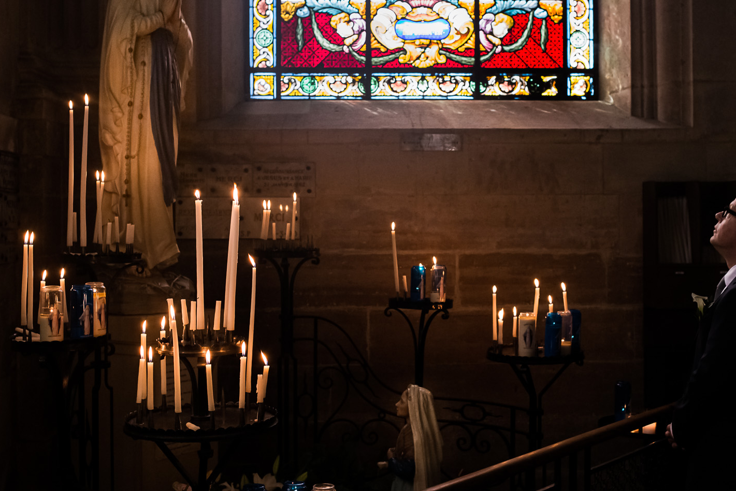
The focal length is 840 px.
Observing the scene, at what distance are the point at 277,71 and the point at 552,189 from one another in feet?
6.70

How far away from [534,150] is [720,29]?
1419mm

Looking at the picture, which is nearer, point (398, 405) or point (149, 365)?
point (149, 365)

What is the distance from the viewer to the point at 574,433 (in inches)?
201

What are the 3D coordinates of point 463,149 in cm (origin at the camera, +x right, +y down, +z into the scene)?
(60, -59, 517)

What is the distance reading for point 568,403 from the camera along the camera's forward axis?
5155 millimetres

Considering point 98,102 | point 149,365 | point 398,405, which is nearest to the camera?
point 149,365

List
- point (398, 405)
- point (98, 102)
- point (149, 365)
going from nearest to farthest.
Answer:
point (149, 365) < point (398, 405) < point (98, 102)

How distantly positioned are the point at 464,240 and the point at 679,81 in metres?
1.72

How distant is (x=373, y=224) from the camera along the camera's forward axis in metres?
5.18

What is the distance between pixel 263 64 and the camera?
5.74 metres

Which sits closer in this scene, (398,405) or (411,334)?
(398,405)

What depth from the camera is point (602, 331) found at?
517 cm

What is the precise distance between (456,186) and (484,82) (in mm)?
1003

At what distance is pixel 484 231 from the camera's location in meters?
5.19

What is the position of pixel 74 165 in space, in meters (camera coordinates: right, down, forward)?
(-1.64, -0.45, 4.77)

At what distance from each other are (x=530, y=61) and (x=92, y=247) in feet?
11.3

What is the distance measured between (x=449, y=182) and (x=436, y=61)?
3.48 feet

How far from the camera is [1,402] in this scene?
450cm

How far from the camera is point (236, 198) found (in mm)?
2447

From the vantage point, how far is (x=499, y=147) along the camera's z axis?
203 inches

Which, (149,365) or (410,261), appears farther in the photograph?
(410,261)

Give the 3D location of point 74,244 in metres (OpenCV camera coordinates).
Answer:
(-1.21, -0.01, 3.53)
